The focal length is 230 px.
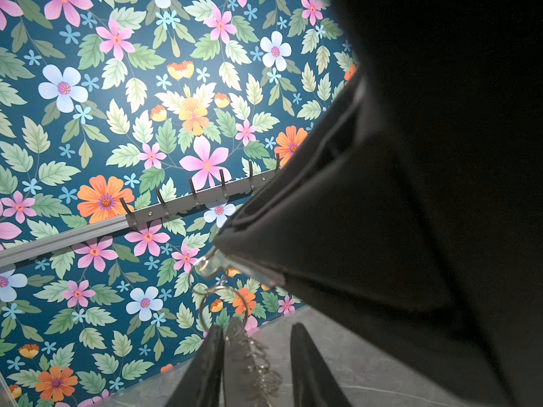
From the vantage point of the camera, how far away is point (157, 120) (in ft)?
1.763

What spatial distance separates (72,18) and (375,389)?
3.053 feet

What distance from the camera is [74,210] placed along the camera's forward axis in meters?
0.501

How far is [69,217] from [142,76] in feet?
1.148

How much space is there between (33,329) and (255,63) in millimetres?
818

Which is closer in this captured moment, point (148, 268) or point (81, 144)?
point (81, 144)

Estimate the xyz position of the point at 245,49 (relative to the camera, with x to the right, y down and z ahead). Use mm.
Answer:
(-70, -372, 587)

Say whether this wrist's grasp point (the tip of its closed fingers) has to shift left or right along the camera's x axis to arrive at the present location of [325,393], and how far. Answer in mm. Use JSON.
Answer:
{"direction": "right", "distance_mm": 21}

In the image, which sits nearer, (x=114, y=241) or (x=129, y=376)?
(x=114, y=241)

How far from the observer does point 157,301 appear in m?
0.588

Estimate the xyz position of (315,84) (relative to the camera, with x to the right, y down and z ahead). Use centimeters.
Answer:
(12.4, -31.9, 66.7)

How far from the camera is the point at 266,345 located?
1.957ft

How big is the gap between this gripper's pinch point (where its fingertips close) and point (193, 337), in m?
0.650

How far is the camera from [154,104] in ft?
1.740

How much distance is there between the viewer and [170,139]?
21.77 inches

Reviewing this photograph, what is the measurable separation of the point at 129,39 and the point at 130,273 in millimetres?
520

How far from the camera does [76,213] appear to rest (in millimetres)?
503

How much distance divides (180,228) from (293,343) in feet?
1.852

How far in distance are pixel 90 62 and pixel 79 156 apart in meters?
0.196

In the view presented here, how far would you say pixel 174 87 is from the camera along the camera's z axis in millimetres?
542

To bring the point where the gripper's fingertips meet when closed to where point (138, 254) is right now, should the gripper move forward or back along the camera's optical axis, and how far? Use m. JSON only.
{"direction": "forward", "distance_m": 0.468}

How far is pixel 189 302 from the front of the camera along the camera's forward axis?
0.616m

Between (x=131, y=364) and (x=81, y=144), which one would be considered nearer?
(x=81, y=144)

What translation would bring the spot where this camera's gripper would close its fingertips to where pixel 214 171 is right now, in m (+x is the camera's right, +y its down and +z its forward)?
(-0.149, -0.130, 0.506)

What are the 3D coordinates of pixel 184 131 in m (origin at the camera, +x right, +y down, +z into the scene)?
(-0.221, -0.169, 0.561)
